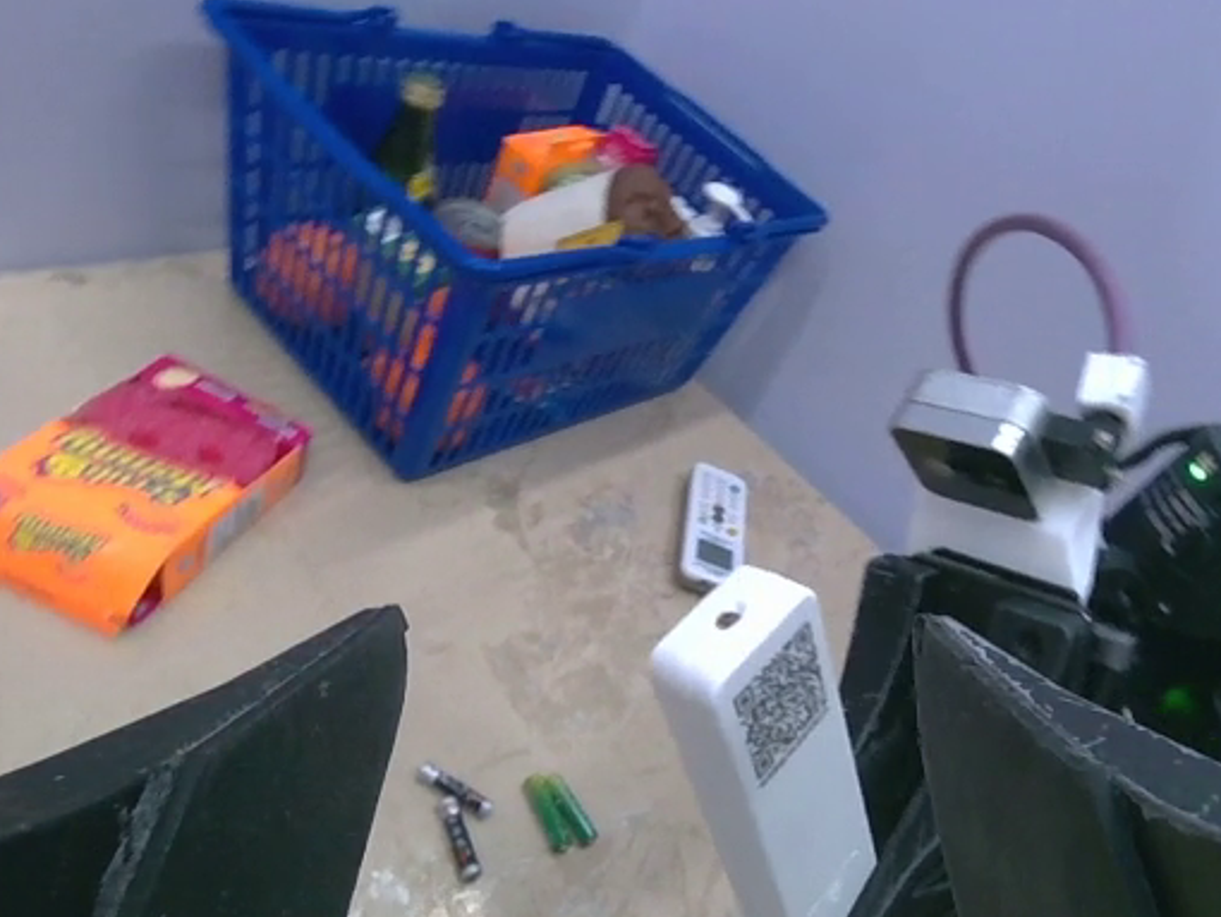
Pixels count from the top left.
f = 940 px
i need the depth for the remote control at pixel 717,494
=> approx. 75.2 centimeters
Check whether the width of the orange box at pixel 94,518 is under 21 centimeters. Return a boolean.
=> true
i need the depth for the orange box at pixel 94,518
=> approx. 47.4 centimeters
What would the orange box at pixel 94,518 measure tip to tip?
=> approx. 16.2 centimeters
